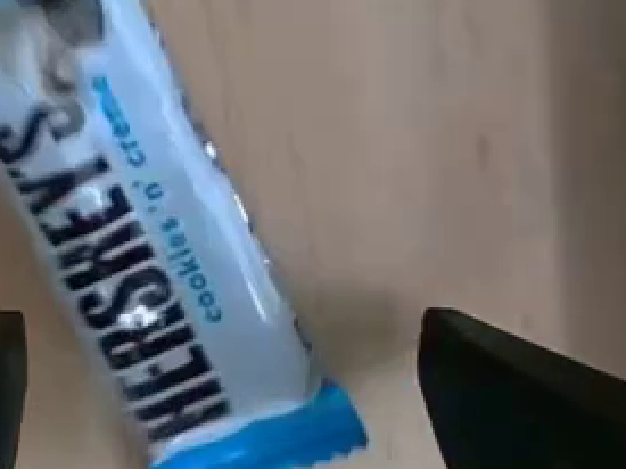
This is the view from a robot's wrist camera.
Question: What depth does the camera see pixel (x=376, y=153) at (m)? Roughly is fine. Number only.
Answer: 0.11

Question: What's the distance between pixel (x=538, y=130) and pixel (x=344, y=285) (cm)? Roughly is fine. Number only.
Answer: 4

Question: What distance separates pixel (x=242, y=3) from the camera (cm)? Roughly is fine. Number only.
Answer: 11

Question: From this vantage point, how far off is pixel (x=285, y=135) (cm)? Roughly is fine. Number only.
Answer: 11

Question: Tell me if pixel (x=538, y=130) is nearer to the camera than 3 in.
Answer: no

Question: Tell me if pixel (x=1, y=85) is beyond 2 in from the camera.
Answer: yes

